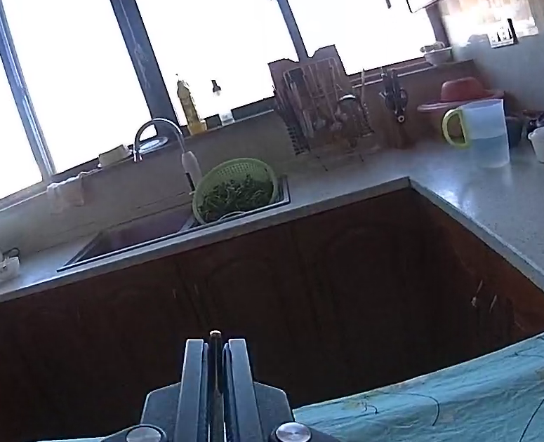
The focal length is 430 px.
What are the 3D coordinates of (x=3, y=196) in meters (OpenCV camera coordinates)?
(-1.278, -0.132, 1.781)

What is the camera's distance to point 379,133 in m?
1.677

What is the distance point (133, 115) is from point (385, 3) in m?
1.199

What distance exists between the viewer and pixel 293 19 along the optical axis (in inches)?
66.50

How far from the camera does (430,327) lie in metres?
1.318

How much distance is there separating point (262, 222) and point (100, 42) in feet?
3.683

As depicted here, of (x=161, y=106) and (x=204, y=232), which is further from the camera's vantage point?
(x=161, y=106)

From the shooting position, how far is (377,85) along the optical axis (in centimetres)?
166.3

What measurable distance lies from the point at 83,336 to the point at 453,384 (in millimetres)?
1220

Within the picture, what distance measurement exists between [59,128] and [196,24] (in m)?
0.762

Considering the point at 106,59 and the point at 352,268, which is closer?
the point at 352,268

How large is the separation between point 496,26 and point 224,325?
4.589ft

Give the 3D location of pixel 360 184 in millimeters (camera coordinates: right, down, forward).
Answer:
(258, -105, 1239)

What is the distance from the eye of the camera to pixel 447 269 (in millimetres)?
1048

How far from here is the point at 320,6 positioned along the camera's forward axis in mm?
1692

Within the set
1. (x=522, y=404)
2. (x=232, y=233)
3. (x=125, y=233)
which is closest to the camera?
(x=522, y=404)

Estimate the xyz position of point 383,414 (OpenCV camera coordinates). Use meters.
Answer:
(0.132, 0.215, 0.444)

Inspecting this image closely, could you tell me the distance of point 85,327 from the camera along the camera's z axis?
4.283ft

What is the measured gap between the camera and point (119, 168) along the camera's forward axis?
171.0cm

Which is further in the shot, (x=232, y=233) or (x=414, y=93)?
(x=414, y=93)

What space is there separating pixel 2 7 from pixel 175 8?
0.849m

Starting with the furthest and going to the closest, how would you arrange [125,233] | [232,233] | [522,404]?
[125,233] → [232,233] → [522,404]

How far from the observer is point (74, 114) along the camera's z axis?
1.721 m
